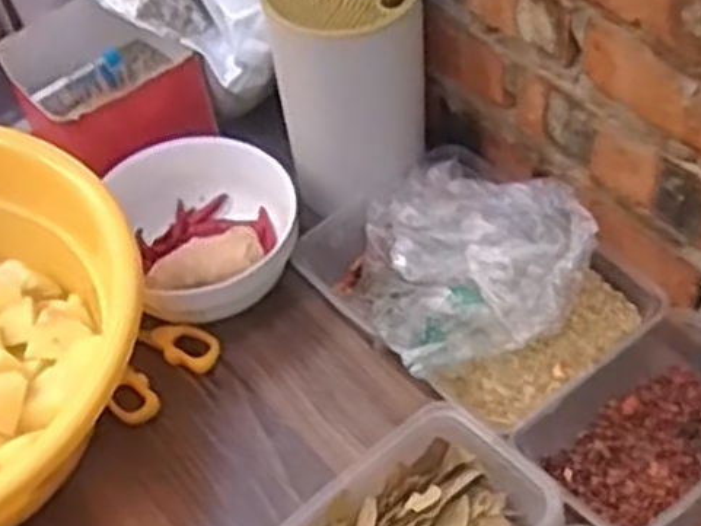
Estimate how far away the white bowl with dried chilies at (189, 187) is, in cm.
77.7
